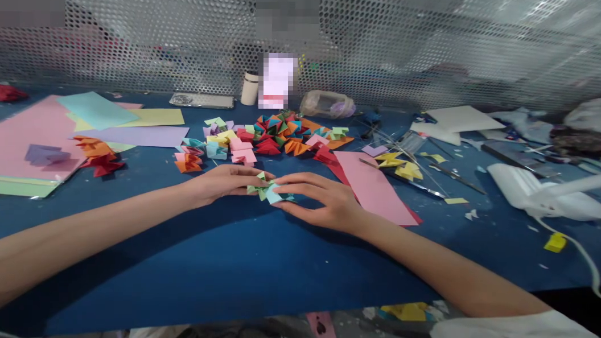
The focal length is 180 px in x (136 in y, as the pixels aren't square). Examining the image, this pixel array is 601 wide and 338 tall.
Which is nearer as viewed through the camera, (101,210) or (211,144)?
(101,210)

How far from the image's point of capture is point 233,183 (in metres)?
0.212

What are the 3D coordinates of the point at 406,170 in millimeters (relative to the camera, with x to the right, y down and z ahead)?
(209, 5, 443)

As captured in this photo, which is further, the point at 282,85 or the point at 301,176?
the point at 282,85

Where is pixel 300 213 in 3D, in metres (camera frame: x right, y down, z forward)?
(-0.001, 0.075, 0.232)

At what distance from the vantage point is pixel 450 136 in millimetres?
679

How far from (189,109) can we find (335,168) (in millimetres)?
406

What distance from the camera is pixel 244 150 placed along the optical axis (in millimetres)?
317

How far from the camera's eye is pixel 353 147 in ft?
1.577

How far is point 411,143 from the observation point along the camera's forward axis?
1.887 ft

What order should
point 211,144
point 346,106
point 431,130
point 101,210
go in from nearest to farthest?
point 101,210 < point 211,144 < point 346,106 < point 431,130

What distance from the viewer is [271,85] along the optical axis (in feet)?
1.657

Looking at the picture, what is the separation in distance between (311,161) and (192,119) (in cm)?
31.1

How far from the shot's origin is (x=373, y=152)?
46.1 cm

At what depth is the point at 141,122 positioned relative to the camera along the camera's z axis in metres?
0.311

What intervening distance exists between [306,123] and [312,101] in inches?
2.73

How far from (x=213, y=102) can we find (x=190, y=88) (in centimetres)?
9.6

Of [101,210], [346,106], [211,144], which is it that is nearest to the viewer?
[101,210]

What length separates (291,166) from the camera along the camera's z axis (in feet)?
1.194

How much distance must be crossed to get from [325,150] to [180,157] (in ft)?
0.939

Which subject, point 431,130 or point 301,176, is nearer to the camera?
point 301,176

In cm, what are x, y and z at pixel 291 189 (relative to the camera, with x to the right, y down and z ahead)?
(-1.1, 3.2, 21.7)

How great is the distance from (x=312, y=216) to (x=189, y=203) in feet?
0.502
